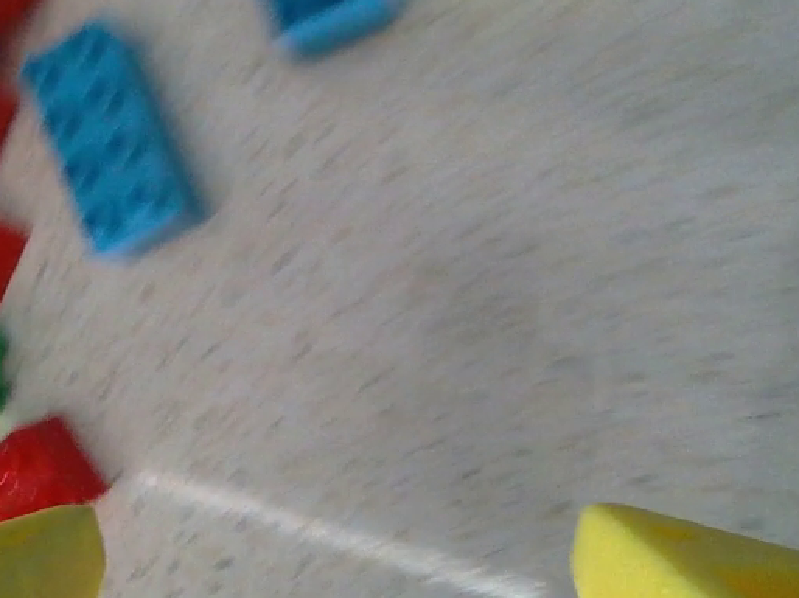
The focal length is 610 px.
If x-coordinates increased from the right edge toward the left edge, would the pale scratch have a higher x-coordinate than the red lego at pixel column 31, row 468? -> no
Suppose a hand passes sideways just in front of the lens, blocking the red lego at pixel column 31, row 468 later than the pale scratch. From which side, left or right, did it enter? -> right
